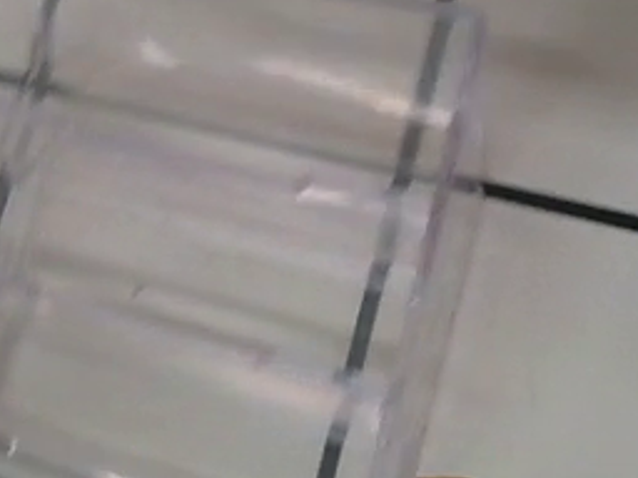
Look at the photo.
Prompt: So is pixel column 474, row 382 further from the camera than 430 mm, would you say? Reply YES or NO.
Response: NO

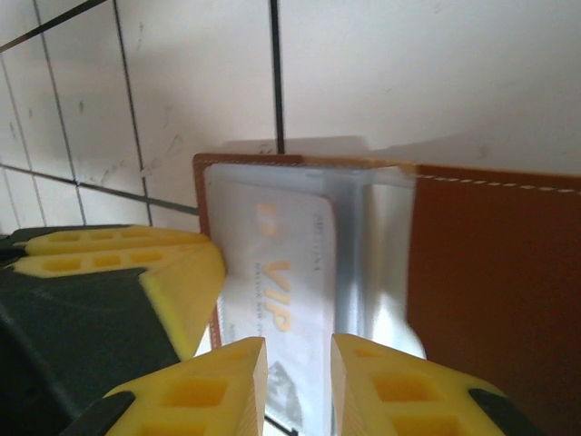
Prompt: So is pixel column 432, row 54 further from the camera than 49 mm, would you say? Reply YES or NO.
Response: YES

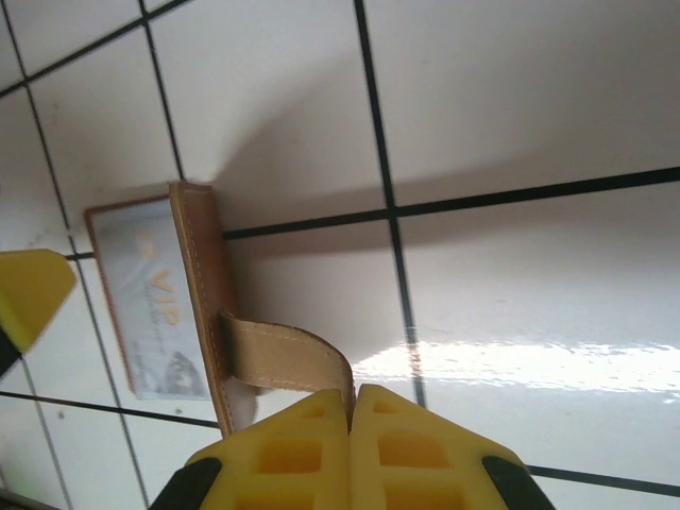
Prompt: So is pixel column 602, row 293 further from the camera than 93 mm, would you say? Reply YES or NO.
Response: YES

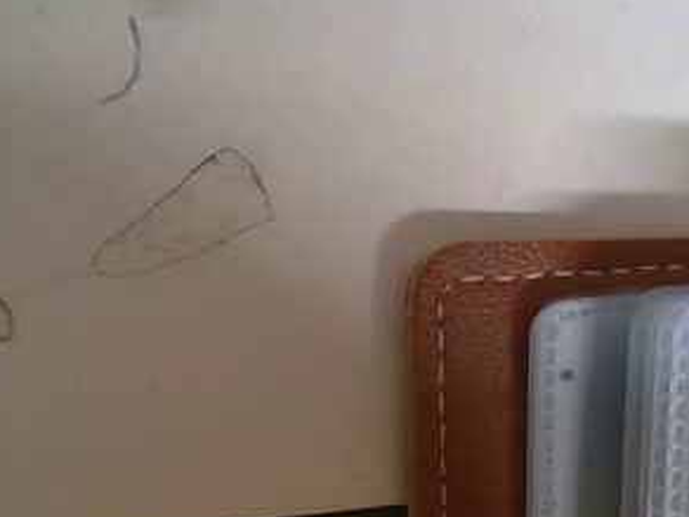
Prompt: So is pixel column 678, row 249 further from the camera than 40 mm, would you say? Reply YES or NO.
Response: YES

